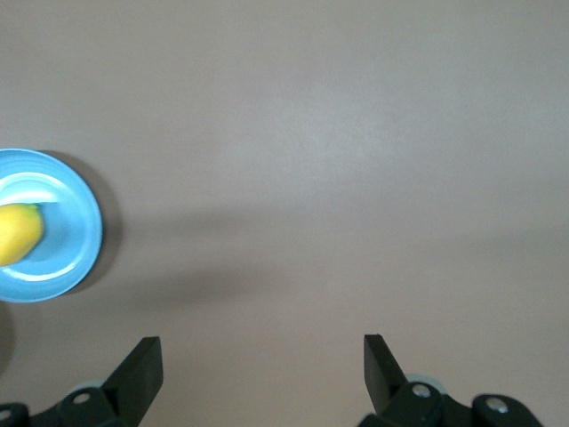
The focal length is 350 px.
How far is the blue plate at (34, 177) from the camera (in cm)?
47.2
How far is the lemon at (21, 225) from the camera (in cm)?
44.5
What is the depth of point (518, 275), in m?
0.51
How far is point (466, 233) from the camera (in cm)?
50.1
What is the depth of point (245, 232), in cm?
48.4
